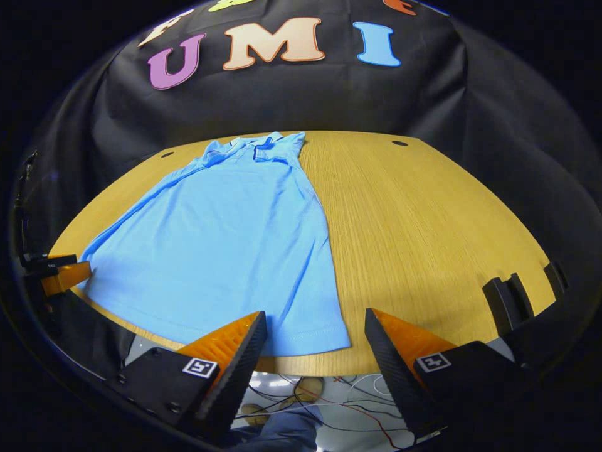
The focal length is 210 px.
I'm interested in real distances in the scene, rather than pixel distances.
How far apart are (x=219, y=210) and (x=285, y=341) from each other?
0.688 feet

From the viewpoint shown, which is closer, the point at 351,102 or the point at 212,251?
the point at 212,251

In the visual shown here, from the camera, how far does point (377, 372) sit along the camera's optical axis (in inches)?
4.02

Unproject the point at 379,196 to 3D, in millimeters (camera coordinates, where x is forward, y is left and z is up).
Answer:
(278, -116, 50)

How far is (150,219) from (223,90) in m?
0.623

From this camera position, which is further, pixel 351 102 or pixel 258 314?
pixel 351 102

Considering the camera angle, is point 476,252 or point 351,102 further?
point 351,102

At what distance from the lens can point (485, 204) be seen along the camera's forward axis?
0.253 m

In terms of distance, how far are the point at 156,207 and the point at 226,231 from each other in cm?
17.5

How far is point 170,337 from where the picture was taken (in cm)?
12.2

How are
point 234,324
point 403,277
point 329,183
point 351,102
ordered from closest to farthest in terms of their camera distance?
point 234,324 < point 403,277 < point 329,183 < point 351,102

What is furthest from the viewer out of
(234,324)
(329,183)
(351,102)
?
(351,102)

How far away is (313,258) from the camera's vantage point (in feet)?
0.626

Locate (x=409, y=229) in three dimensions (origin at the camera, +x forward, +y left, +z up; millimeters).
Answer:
(216, -130, -4)

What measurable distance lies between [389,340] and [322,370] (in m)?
0.060

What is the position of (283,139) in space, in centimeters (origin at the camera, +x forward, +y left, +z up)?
(51.6, 5.1, 27.6)

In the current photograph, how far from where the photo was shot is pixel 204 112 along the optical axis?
0.600 metres

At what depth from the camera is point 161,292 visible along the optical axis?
0.521ft

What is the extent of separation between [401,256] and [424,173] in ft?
0.892

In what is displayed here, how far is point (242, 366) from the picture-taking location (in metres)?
0.077

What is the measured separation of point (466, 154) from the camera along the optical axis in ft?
2.111

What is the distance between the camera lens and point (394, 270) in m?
0.172

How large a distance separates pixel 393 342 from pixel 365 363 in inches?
1.82
